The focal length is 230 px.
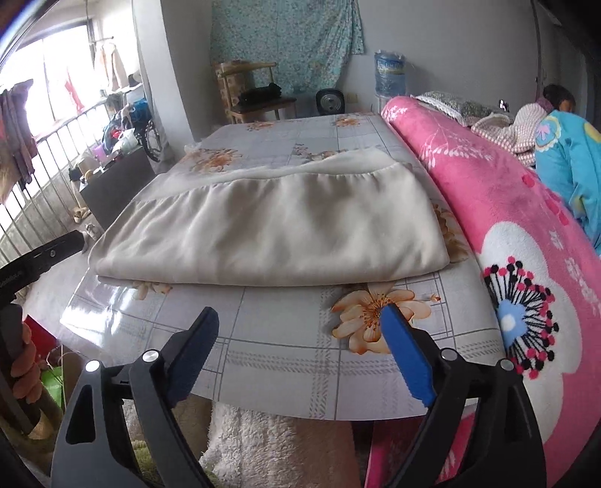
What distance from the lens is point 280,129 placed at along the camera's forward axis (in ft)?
2.004

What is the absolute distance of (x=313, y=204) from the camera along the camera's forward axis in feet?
0.869

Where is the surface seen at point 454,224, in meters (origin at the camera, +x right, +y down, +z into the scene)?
(0.193, -0.030, 0.237)

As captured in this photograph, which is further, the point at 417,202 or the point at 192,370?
the point at 417,202

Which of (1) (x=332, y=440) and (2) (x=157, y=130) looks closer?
(1) (x=332, y=440)

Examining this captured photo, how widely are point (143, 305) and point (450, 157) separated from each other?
54.2 cm

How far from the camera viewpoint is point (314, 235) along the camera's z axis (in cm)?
24.3

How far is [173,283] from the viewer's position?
241 mm

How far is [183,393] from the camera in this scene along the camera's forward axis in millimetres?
62

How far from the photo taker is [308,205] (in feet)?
0.864

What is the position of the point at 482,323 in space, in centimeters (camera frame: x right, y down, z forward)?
(16.2, 6.6, 14.7)

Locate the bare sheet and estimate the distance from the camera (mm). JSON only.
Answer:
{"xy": [286, 360], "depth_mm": 178}

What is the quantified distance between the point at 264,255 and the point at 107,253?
27.6 cm

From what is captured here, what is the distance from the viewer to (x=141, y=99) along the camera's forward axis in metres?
1.421

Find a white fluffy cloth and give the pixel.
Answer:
[277,447]

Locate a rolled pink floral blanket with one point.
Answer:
[500,232]

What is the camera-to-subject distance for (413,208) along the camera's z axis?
9.40 inches

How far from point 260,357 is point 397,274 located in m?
0.146

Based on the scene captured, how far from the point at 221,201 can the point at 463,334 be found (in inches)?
11.68

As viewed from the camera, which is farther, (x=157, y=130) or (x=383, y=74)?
(x=157, y=130)
